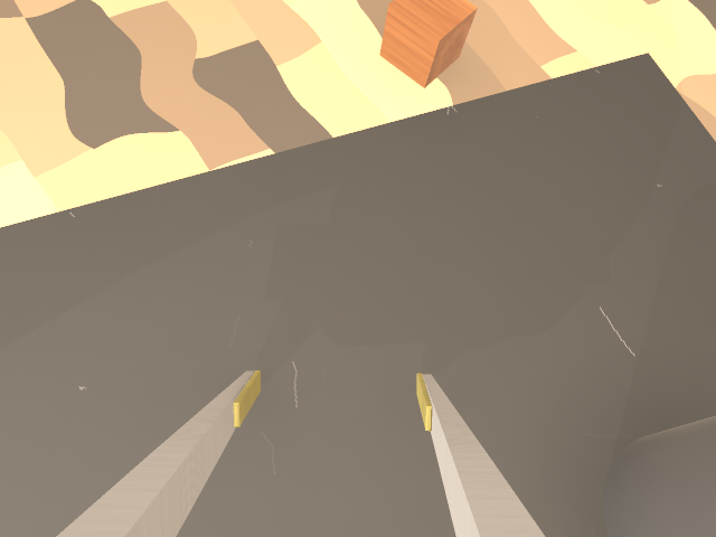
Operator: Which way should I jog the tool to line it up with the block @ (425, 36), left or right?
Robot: Right.
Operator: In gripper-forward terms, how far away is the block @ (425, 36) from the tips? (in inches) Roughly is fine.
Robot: 2 in.
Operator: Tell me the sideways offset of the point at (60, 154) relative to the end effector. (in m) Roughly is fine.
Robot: 0.11 m to the left.
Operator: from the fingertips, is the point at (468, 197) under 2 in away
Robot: No.
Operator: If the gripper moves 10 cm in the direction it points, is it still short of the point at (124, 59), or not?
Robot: No.
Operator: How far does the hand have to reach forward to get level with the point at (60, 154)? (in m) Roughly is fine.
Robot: 0.04 m.
